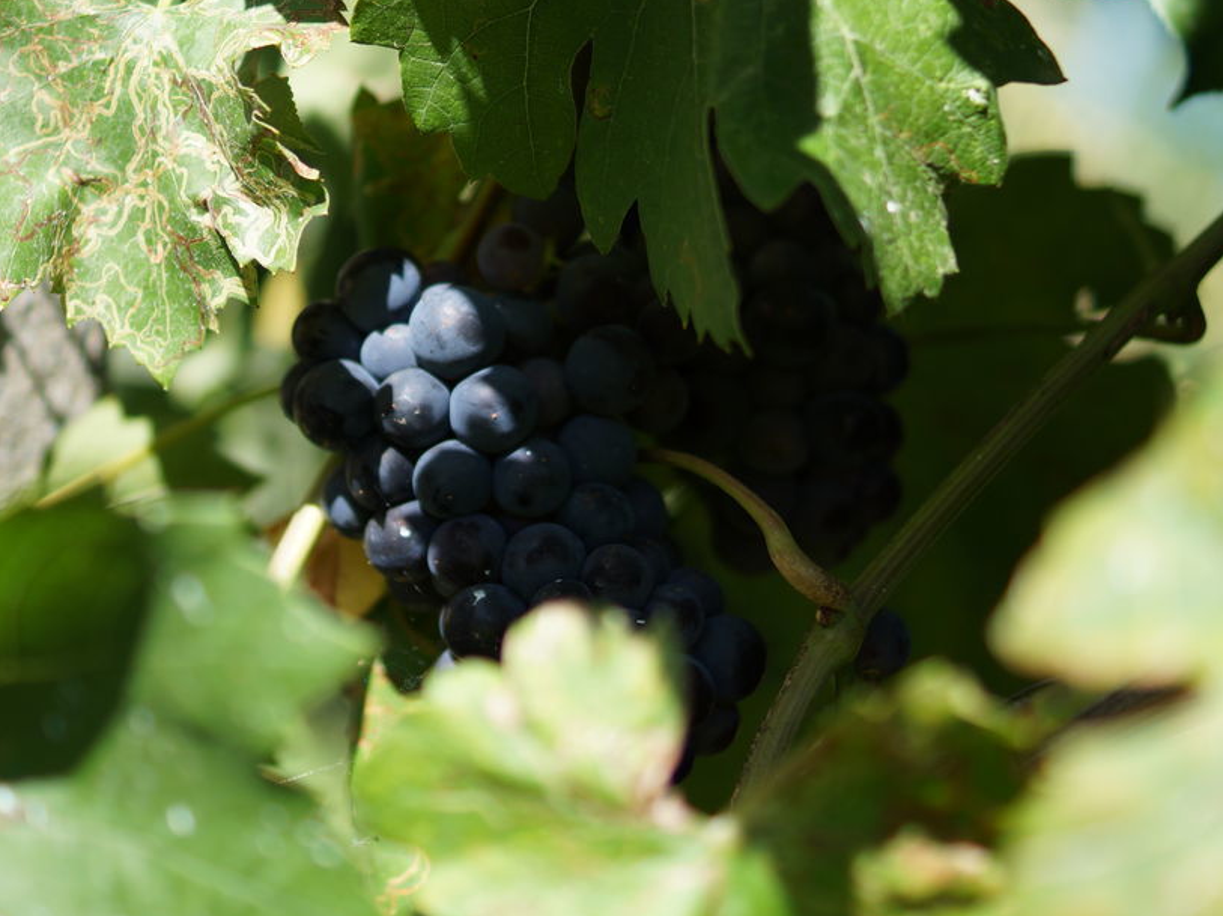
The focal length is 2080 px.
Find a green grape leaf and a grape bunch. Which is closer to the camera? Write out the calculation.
Green grape leaf: at (1002, 363), depth ≈ 50.4 cm
Grape bunch: at (507, 458), depth ≈ 39.4 cm
Comparison: 39.4 < 50.4
Answer: grape bunch
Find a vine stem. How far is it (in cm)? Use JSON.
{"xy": [1020, 432], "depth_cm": 37.6}
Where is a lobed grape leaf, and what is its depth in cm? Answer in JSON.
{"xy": [128, 119], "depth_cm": 39.2}
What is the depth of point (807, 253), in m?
0.427
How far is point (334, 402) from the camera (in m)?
0.402
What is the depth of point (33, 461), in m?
0.483
